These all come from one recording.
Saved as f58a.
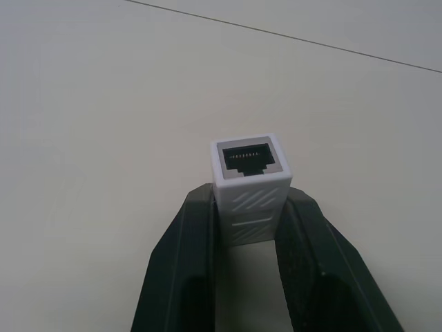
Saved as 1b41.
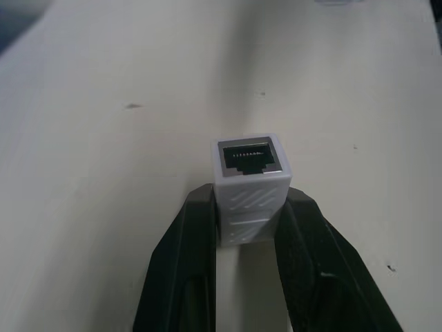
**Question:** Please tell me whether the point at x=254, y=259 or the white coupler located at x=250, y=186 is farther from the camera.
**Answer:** The point at x=254, y=259.

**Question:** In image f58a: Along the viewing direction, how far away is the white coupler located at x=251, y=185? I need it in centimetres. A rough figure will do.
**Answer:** 7 cm.

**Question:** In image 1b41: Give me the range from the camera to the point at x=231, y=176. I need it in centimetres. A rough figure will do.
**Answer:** 7 cm.

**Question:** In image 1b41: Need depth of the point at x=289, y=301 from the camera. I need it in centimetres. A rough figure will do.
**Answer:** 8 cm.

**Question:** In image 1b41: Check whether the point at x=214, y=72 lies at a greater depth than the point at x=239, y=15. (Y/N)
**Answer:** N.

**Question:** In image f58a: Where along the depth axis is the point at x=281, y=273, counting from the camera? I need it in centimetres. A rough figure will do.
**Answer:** 8 cm.

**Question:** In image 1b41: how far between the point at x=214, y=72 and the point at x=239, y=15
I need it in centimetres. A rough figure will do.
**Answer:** 5 cm.

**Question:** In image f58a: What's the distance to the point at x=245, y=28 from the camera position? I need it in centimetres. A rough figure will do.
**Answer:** 19 cm.

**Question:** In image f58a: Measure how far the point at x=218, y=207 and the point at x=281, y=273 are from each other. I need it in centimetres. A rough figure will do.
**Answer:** 3 cm.

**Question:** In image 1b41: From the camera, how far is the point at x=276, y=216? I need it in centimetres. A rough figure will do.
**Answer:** 8 cm.

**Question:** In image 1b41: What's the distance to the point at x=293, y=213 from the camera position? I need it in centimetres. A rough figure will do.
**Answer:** 7 cm.

